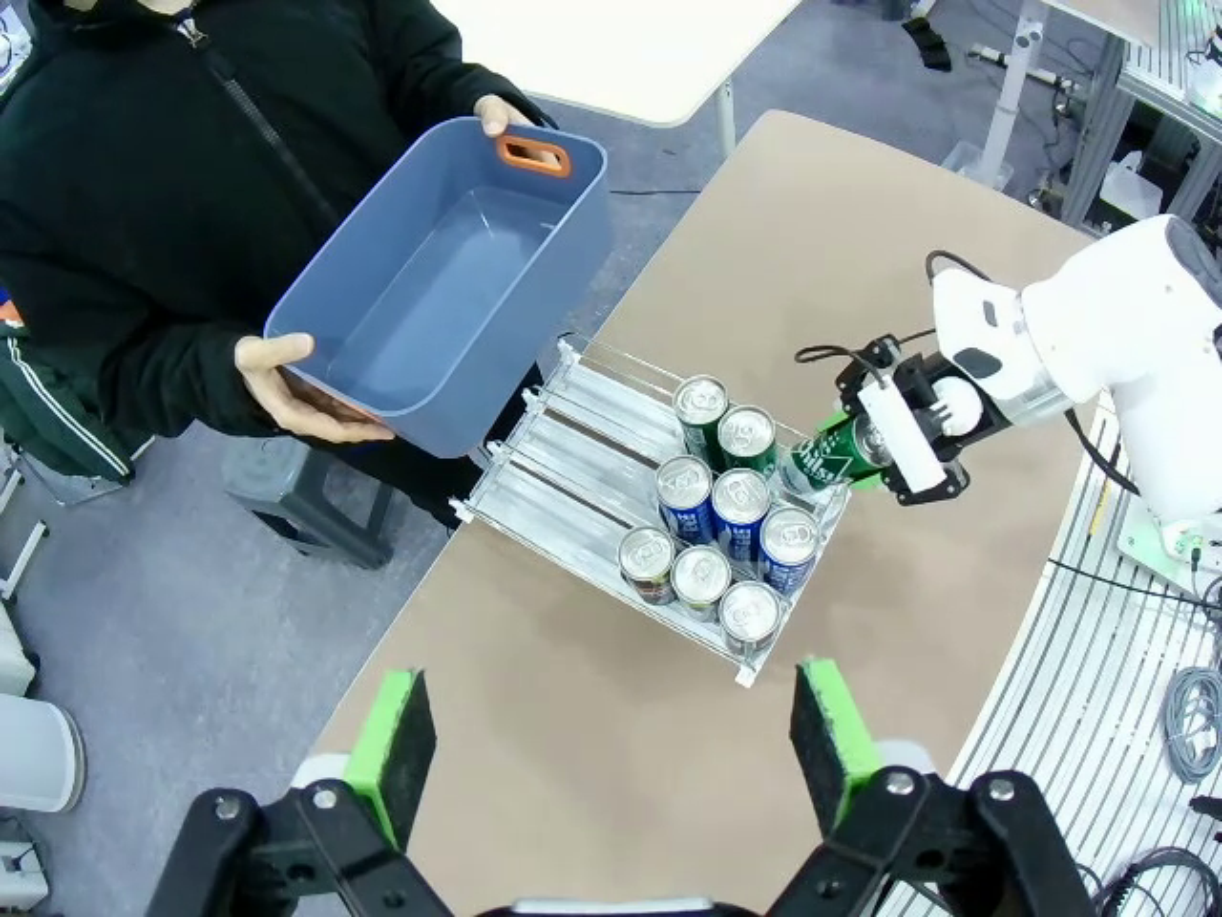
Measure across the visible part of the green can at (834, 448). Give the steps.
True size ≈ 5.0 cm
Edge pixels: (825, 429), (851, 481)
Size in the image = √((851 - 825)² + (481 - 429)²) = 58 px
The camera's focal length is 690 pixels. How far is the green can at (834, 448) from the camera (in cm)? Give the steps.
Distance from the camera = focal length × true size / size in the image = 690 × 5.0 / 58 = 59.5 cm
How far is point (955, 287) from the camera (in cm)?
40.1
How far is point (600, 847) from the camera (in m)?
0.619
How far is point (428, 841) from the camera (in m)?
0.646
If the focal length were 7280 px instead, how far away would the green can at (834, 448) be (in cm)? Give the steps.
Distance from the camera = focal length × true size / size in the image = 7280 × 5.0 / 58 = 627.6 cm
